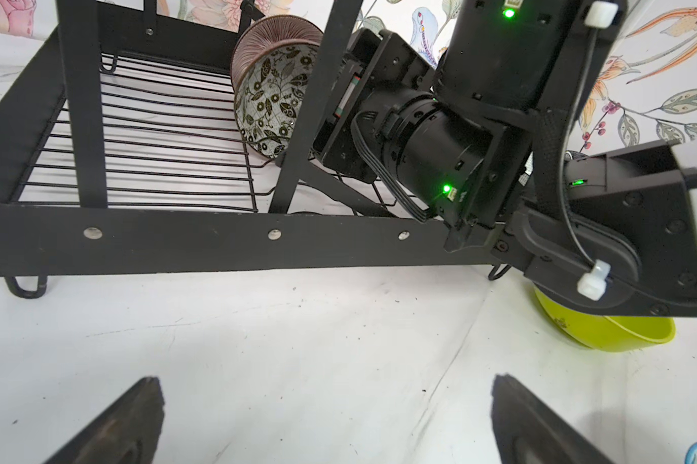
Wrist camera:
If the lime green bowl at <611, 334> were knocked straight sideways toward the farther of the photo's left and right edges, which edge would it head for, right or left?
left
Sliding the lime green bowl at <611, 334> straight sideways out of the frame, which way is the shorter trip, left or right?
right
